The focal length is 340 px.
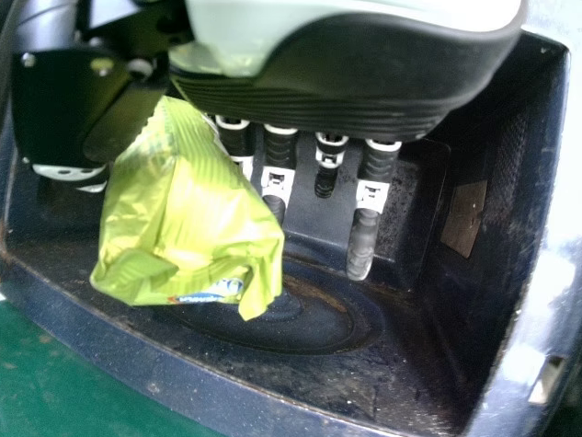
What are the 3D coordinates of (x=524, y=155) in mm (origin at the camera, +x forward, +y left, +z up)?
(148, -123, 31)

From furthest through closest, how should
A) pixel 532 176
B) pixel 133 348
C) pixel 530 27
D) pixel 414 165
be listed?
pixel 414 165, pixel 133 348, pixel 532 176, pixel 530 27

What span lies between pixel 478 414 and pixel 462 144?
0.893ft

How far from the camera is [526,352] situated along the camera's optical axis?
4.51 inches

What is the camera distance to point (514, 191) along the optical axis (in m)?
0.154

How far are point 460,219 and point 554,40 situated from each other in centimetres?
18.0

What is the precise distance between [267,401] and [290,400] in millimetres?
11

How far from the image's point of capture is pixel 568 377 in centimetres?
10.3

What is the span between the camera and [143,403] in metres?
0.162

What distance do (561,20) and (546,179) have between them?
76 mm

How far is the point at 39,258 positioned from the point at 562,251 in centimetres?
29.9

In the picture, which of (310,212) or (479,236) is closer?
(479,236)

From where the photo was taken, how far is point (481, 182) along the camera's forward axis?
22.2 centimetres

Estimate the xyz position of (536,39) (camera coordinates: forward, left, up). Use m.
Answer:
(0.108, -0.108, 0.078)

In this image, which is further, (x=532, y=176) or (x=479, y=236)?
(x=479, y=236)

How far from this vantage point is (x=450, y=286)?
0.238m

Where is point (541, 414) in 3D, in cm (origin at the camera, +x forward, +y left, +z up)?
(10.9, -11.1, -9.1)

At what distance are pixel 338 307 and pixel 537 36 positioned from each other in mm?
270

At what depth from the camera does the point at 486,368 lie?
0.127 metres

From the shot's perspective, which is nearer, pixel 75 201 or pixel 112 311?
pixel 112 311

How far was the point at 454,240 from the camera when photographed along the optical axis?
0.264m

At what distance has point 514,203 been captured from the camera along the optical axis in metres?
0.151

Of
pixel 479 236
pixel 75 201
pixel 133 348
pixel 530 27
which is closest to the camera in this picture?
pixel 530 27
